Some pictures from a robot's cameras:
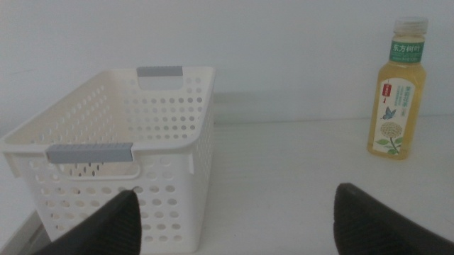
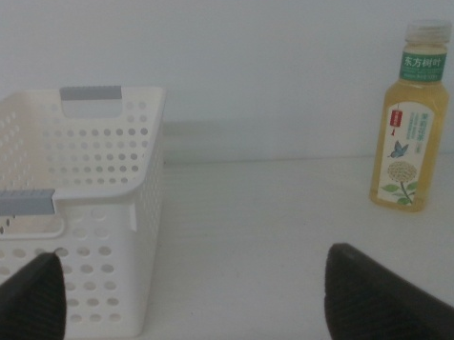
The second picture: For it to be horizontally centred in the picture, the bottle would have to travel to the left.
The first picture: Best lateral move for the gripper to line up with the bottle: right.
